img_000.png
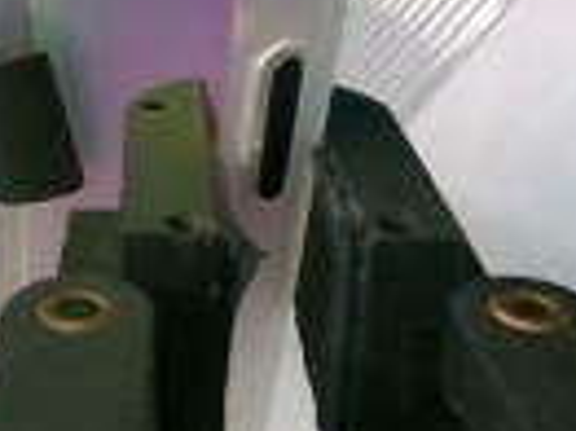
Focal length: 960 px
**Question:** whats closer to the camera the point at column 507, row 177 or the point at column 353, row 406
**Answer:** the point at column 353, row 406

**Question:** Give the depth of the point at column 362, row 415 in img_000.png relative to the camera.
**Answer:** 81 millimetres

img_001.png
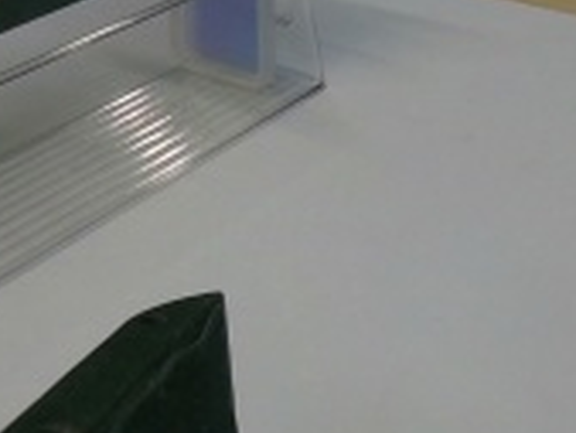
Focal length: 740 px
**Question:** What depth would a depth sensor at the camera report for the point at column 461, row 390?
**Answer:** 224 millimetres

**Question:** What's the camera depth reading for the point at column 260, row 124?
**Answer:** 384 millimetres

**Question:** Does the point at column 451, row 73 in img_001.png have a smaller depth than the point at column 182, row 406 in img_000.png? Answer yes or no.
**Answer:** no

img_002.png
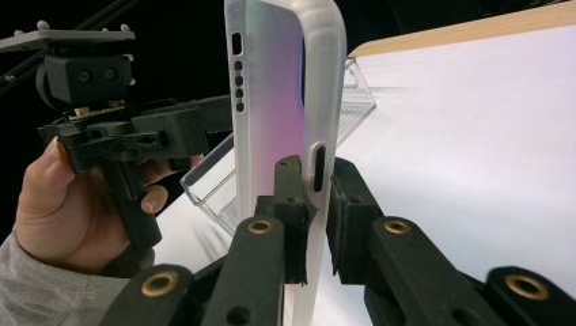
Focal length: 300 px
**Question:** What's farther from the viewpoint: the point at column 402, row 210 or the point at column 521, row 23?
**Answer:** the point at column 521, row 23

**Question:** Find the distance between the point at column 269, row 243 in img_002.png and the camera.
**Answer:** 63 millimetres

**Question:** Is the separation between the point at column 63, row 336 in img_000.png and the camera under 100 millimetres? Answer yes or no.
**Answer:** yes

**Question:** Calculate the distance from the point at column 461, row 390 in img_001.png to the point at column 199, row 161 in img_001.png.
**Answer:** 186 millimetres

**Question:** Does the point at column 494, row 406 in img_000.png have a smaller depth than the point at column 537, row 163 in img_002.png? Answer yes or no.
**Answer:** yes

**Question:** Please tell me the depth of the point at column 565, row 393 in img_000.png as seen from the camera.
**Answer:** 65 millimetres

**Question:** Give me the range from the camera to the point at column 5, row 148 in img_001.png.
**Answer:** 410 millimetres

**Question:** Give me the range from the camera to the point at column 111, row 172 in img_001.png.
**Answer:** 373 millimetres

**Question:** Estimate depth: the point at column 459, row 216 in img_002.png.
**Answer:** 214 millimetres

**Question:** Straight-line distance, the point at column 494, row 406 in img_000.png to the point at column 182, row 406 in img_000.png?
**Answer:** 25 millimetres

